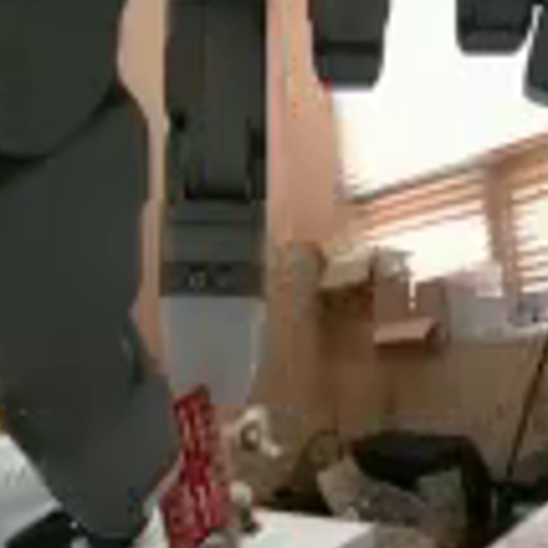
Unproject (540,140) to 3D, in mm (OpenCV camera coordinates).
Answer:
(1119, -420, 2928)

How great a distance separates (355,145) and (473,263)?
895mm

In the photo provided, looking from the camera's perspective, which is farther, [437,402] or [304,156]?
[304,156]

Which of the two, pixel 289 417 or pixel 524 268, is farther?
pixel 289 417

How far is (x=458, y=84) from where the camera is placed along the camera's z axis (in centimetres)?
332.1

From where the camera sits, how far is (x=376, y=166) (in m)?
3.71

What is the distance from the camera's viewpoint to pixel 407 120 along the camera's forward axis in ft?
11.67

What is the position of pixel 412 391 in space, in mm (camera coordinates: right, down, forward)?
(641, 413, 3219)

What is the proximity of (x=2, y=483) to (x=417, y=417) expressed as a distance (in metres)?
2.48

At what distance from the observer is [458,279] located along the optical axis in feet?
10.37

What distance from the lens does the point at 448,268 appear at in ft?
11.00

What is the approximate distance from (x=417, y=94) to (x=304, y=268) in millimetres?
860

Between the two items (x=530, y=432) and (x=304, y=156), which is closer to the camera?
(x=530, y=432)

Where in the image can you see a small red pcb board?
(197,478)

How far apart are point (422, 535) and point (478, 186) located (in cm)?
138.8

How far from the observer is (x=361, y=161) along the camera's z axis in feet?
12.44

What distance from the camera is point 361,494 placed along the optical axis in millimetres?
2764

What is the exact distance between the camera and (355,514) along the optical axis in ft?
8.81
